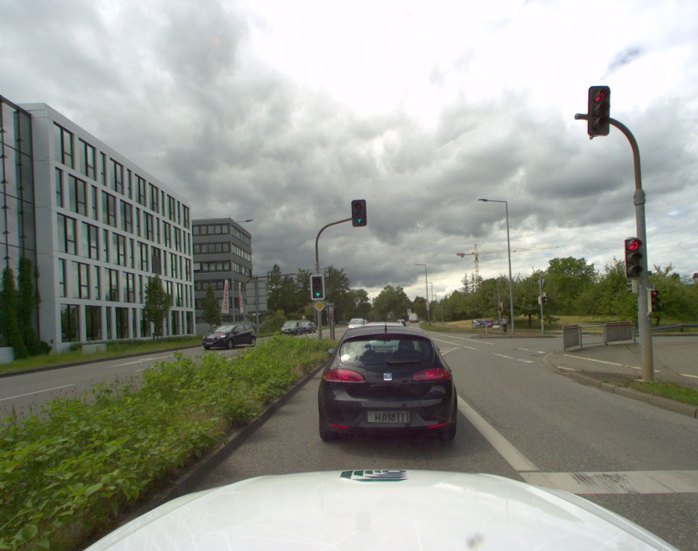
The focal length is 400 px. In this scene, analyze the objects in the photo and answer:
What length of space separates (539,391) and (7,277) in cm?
3469

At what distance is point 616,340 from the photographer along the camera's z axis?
1830 cm

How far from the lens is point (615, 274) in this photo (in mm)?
46481

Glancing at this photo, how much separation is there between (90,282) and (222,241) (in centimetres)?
4003

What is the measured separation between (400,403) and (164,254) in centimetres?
5046

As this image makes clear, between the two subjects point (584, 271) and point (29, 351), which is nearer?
point (29, 351)

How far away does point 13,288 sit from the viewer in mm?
29411

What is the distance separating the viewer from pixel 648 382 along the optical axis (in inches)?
295

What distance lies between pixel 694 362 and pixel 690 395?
7.63m

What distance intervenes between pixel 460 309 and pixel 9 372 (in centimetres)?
7077

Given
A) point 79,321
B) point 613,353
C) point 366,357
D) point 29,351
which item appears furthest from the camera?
point 79,321

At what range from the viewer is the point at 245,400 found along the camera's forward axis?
5407 millimetres

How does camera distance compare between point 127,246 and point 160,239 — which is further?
point 160,239

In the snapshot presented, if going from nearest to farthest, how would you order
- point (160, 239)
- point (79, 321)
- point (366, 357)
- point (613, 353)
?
point (366, 357), point (613, 353), point (79, 321), point (160, 239)

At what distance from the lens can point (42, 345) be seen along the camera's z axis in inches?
1209

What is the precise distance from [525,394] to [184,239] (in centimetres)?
5425

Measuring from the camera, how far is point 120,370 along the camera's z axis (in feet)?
46.6

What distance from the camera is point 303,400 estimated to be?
24.8ft

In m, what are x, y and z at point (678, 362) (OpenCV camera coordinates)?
(10.30, 2.67, 11.86)

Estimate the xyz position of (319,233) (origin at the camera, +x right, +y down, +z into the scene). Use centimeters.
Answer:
(-131, -182, 1886)

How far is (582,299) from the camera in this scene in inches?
1906

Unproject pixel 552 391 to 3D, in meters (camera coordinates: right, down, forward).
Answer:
(4.19, 2.36, 7.89)

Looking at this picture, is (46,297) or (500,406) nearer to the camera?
(500,406)
